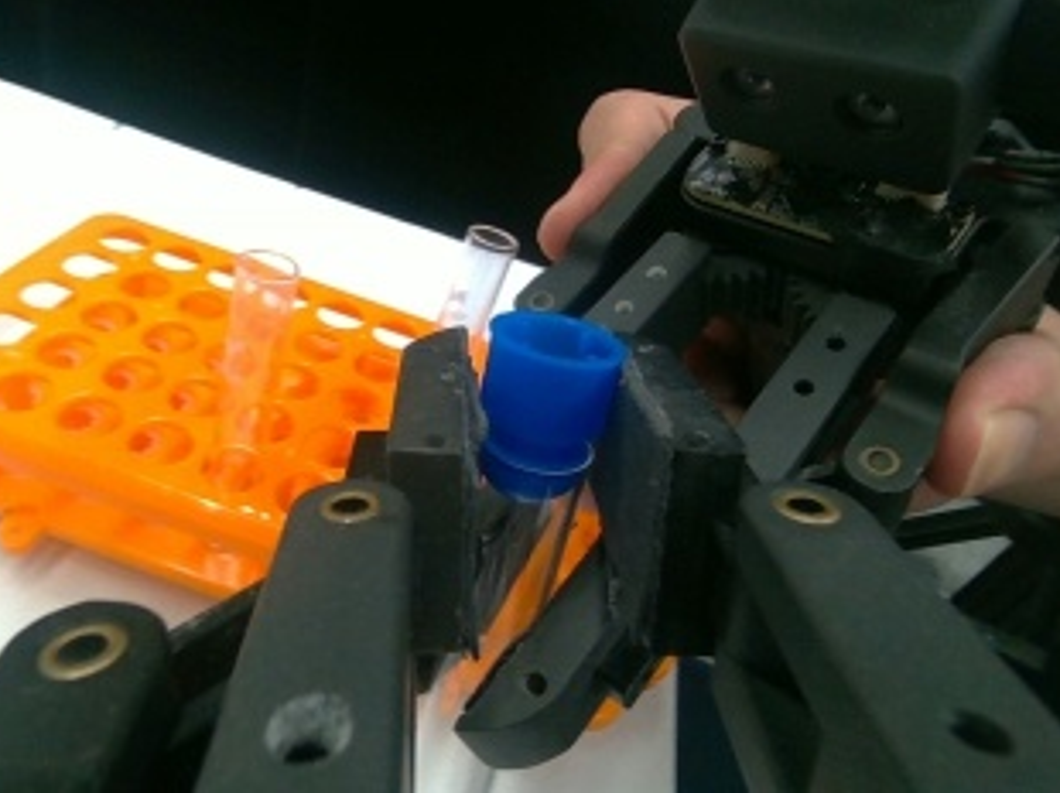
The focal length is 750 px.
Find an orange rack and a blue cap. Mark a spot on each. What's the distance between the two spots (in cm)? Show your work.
Orange rack: at (49, 394), depth ≈ 21.9 cm
Blue cap: at (552, 360), depth ≈ 9.2 cm
Gap across the image ≈ 13.2 cm
Depth gap = 21.9 - 9.2 = 12.7 cm
Distance = sqrt(gap across the image^2 + depth gap^2) = sqrt(13.2^2 + 12.7^2) = 18.3 cm
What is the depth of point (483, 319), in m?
0.220
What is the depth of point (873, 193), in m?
0.129
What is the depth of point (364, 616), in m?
0.058
